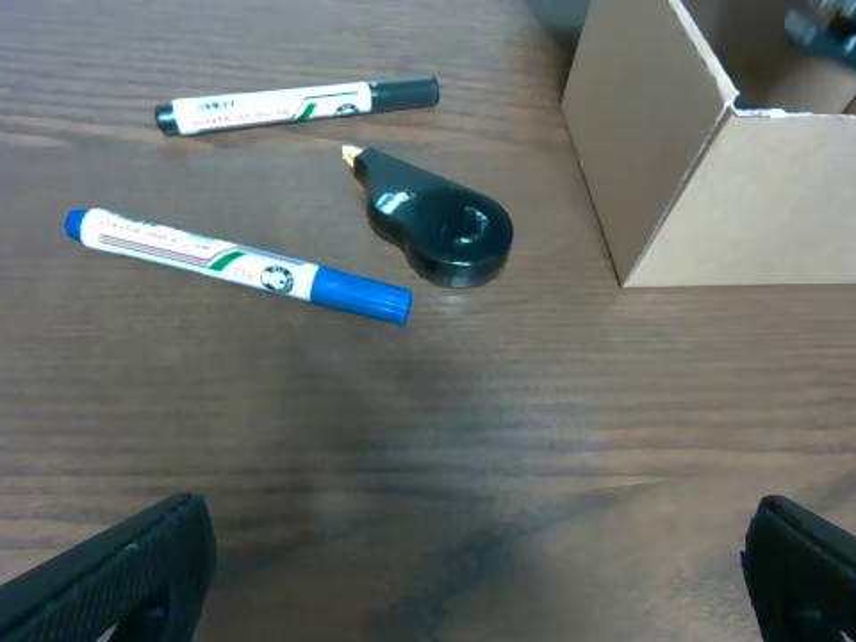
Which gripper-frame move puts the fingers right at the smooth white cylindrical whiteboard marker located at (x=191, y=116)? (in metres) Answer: 0.132 to the left, 0.040 up, 0.212 forward
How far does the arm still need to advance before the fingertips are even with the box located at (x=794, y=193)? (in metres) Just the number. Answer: 0.150
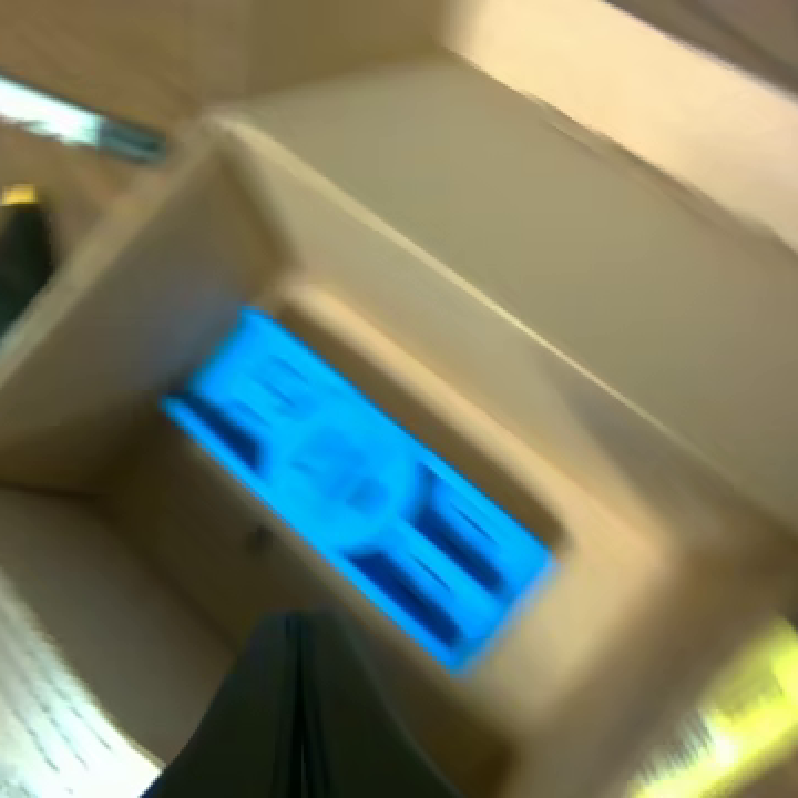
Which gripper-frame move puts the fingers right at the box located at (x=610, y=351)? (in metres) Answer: 0.077 to the right, 0.007 up, 0.097 forward
